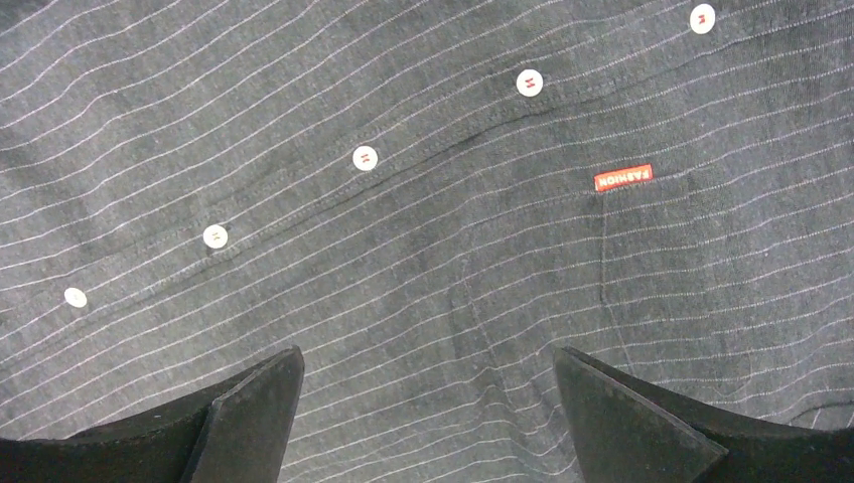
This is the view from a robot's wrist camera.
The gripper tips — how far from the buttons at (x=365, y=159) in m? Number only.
0.107
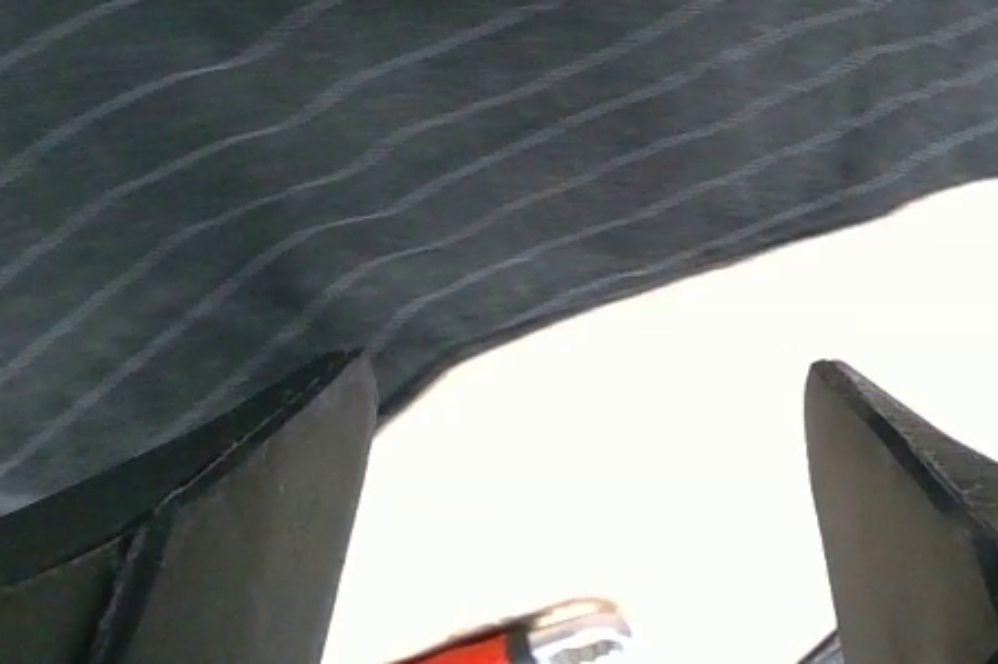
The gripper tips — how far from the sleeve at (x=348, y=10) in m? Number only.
0.064
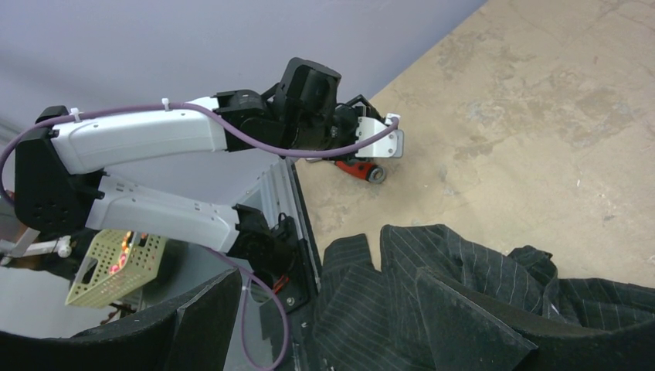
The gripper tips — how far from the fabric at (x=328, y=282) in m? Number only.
0.411
